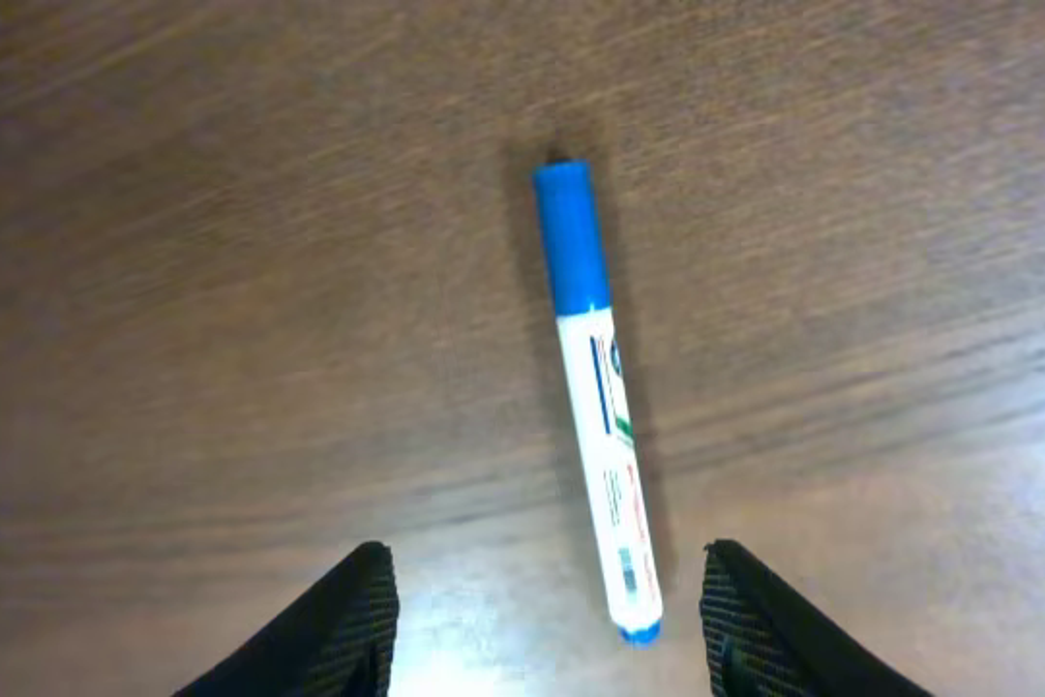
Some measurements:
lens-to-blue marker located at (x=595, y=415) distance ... 16.8cm.
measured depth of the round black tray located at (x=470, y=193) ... Not in view.
